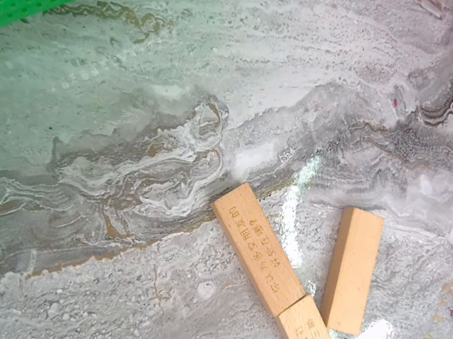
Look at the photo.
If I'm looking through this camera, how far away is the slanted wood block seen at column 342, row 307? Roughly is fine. ~24 centimetres
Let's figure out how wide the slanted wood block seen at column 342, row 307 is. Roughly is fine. ~3 centimetres
